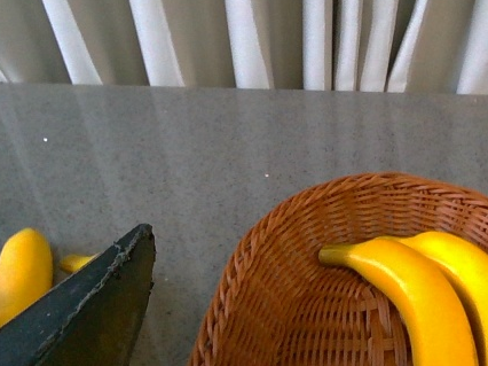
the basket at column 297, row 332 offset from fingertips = 1 cm left / 21 cm down / 14 cm forward
